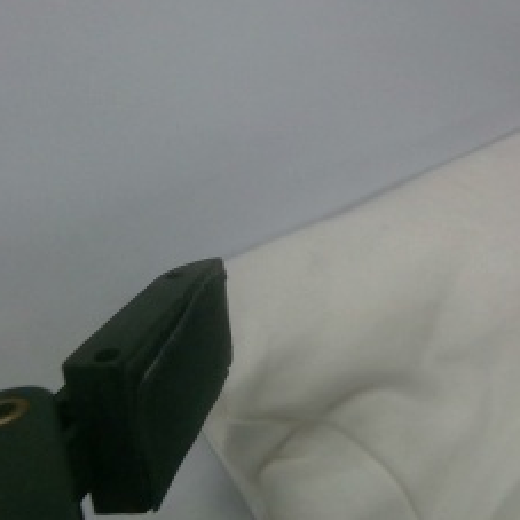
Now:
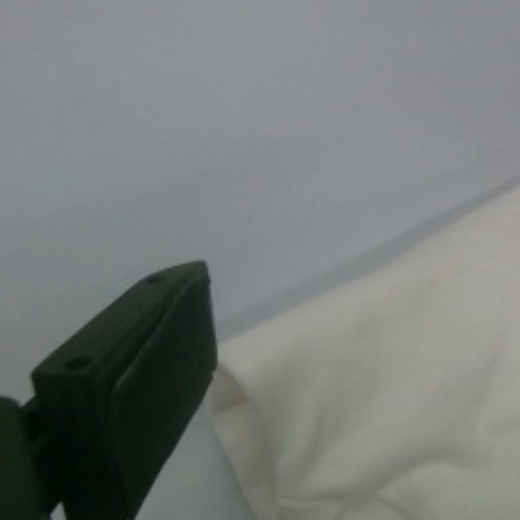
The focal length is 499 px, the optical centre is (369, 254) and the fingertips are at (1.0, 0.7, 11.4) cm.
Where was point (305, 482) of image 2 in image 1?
[255, 402]
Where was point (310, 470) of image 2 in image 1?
[259, 392]
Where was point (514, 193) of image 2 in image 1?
[474, 156]
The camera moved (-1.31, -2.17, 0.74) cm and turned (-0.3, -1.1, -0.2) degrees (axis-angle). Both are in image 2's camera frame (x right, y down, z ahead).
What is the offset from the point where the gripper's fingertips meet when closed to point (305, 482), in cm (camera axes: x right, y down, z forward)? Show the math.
In image 1: (255, 402)
Lens distortion: small
Corrected for the turn = (255, 402) rotated by (0.3, 1.1, 0.2) degrees = (265, 398)
Shift in y = 398 − 482 = -84 px
Pixels from centre = 398 − 254 = 144 px
Depth = (focal length × move down − pixels from centre × move ahead) / shift = (499 × (-2.17) − 144 × 0.74) / (-84) = (-1082.83 − 106.56) / (-84) = -1189.39 / (-84) = 14.2 cm
Right of the camera = (x − centre x) × depth / focal length = (305 − 369) × 14.2 / 499 = -1.8 cm
Down from the camera = (y − centre y) × depth / focal length = (482 − 254) × 14.2 / 499 = 6.5 cm
Offset = (right, down, depth) − fingertips = (-1.8, 6.5, 14.2) − (1.0, 0.7, 11.4) = (-2.8, 5.8, 2.8) cm
Between the fingers? no
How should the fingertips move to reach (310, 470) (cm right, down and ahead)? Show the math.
In image 1: (259, 392)
Lens distortion: small
Corrected for the turn = (259, 392) rotated by (0.3, 1.1, 0.2) degrees = (269, 388)
Shift in y = 388 − 470 = -82 px
Pixels from centre = 388 − 254 = 134 px
Depth = (focal length × move down − pixels from centre × move ahead) / shift = (499 × (-2.17) − 134 × 0.74) / (-82) = (-1082.83 − 99.16) / (-82) = -1181.99 / (-82) = 14.4 cm
Right of the camera = (x − centre x) × depth / focal length = (310 − 369) × 14.4 / 499 = -1.7 cm
Down from the camera = (y − centre y) × depth / focal length = (470 − 254) × 14.4 / 499 = 6.2 cm
Offset = (right, down, depth) − fingertips = (-1.7, 6.2, 14.4) − (1.0, 0.7, 11.4) = (-2.7, 5.5, 3.0) cm
Between the fingers? no
